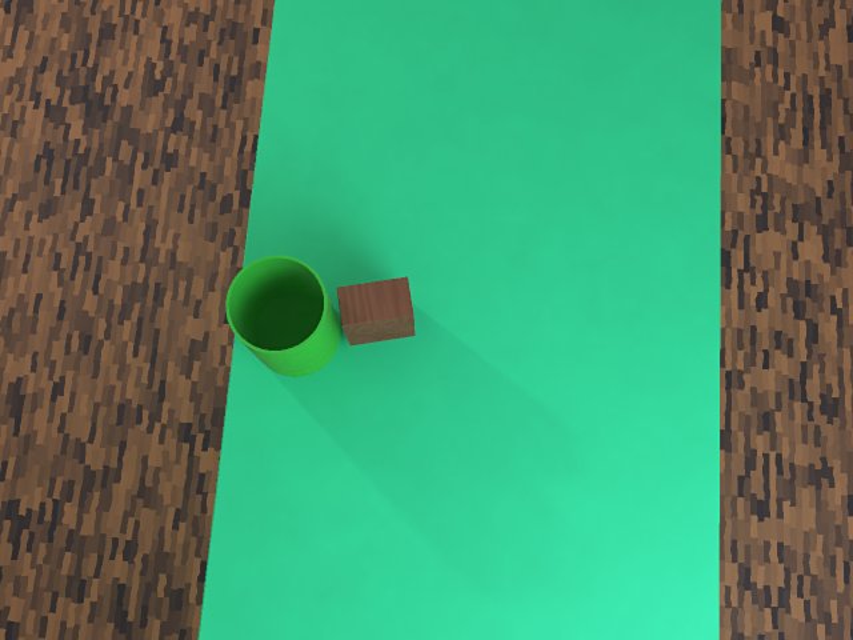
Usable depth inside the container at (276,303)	15.7 cm
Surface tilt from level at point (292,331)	0°
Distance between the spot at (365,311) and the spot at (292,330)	15.3 cm
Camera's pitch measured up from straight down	13°
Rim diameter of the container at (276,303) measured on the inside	10.5 cm
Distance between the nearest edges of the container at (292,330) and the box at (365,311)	0.9 cm
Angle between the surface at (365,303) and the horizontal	0°
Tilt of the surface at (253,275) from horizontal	90°
